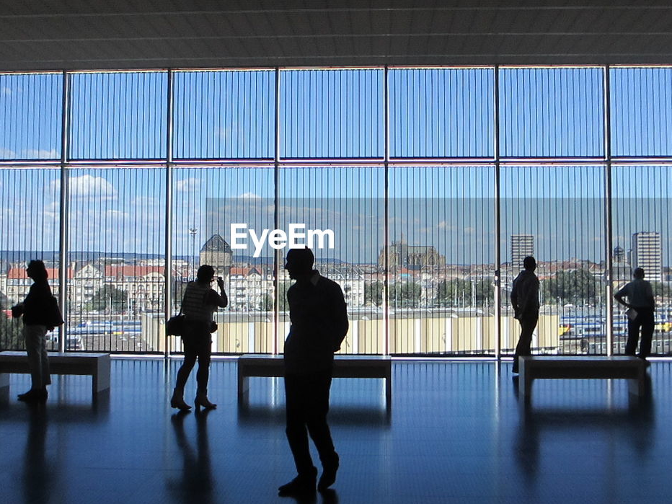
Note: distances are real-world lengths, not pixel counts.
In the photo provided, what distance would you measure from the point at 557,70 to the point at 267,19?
16.4 feet

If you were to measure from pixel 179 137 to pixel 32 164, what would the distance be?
100 inches

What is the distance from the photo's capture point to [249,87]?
39.8 ft

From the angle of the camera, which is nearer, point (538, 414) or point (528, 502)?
point (528, 502)

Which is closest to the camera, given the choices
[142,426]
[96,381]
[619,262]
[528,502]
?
[528,502]

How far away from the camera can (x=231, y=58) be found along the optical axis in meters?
11.4

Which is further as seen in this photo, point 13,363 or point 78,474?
point 13,363

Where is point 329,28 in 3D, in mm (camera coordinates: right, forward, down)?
(-95, 10123, -3096)

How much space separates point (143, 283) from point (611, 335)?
25.2ft

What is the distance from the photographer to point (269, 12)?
9545mm

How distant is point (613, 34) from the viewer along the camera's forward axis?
1028 cm

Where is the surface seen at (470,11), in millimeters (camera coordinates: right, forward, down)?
(1741, 9439, -3108)

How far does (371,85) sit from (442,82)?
1153 millimetres

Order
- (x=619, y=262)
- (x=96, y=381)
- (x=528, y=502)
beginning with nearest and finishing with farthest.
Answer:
(x=528, y=502) < (x=96, y=381) < (x=619, y=262)

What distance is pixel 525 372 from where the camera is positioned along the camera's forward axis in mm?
8338

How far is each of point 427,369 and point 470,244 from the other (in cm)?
228

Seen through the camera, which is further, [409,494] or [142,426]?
[142,426]

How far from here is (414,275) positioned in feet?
39.6

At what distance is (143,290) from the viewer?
483 inches

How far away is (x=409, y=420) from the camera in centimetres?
698

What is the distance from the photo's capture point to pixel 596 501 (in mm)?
4491

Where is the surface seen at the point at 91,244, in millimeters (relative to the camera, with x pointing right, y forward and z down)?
(-4063, 12295, -134)

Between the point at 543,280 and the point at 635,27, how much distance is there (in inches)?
163
